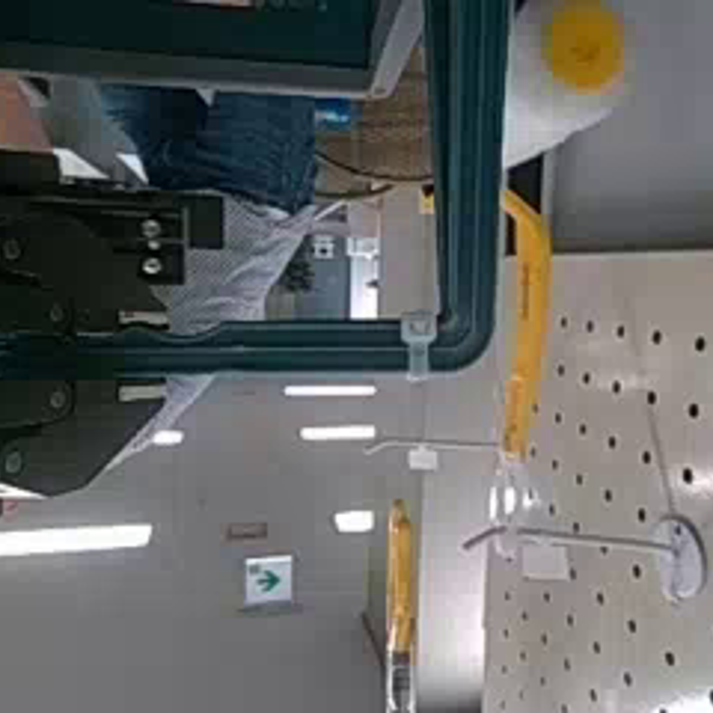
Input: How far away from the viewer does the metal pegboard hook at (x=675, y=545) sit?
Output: 11.2 inches
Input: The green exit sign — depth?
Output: 129.4 inches
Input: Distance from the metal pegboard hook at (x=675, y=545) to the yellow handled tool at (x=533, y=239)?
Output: 6.0 inches
